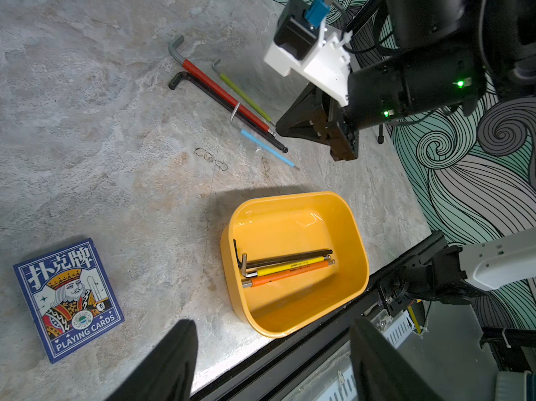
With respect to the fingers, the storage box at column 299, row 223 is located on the right.
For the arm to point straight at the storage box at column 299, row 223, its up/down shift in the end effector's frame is 13.8 centimetres down.
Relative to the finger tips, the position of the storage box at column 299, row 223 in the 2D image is higher.
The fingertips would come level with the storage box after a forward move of 29.4 centimetres.
